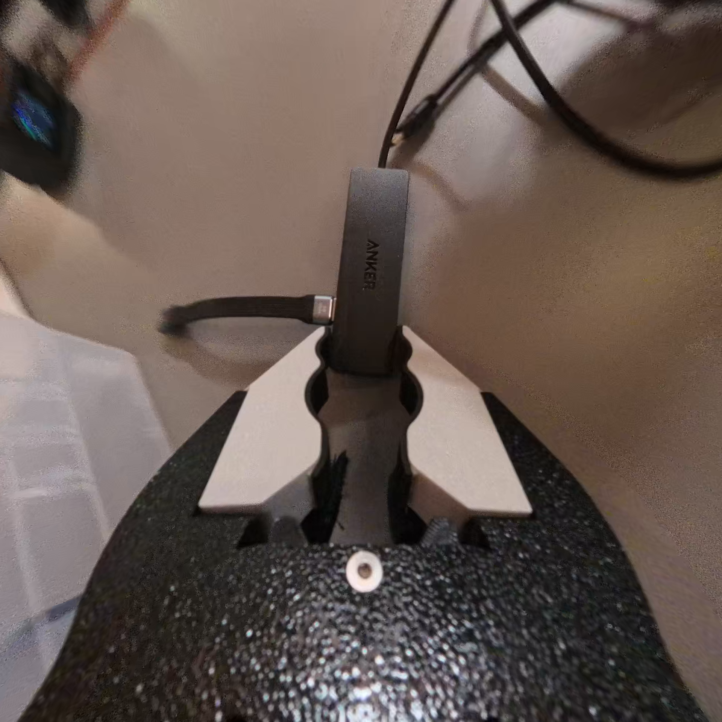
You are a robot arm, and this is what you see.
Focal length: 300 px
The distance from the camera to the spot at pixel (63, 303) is 24cm.
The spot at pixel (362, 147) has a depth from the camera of 18cm.
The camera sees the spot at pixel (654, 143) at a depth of 14cm.
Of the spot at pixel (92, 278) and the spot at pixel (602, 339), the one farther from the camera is the spot at pixel (92, 278).
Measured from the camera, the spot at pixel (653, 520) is 11cm away.
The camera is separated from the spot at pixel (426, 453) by 7cm.
